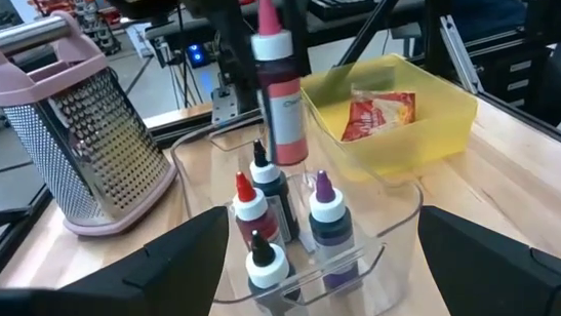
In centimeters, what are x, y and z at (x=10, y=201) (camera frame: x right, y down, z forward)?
(-190.5, 30.9, 241.1)

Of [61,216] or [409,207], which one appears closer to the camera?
[409,207]

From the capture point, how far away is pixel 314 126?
55.8cm

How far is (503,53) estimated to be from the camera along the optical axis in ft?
2.010

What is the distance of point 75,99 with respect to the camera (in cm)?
37.9

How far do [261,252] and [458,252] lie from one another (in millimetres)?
151

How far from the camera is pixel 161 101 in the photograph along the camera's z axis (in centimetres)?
317.3

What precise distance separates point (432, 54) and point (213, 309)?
0.559 meters

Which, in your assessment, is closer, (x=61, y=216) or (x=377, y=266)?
(x=377, y=266)

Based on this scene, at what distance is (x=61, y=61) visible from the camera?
41.4cm

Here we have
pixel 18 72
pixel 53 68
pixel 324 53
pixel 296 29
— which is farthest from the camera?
pixel 324 53

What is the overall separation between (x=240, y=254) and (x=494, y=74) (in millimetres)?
598

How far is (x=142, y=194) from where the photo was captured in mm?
448

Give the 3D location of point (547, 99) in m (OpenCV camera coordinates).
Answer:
(0.582, -0.129, 0.693)

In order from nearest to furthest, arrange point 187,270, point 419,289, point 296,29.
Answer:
point 187,270
point 296,29
point 419,289

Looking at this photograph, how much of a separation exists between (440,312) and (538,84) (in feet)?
2.054

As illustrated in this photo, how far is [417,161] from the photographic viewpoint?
16.31 inches

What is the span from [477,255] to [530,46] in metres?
0.734

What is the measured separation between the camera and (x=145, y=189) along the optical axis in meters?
0.453

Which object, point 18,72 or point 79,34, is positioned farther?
point 79,34

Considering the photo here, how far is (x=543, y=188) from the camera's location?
0.340m

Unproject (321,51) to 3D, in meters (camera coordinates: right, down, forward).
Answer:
(0.116, -0.299, 0.934)

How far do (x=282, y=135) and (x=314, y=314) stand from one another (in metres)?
0.130
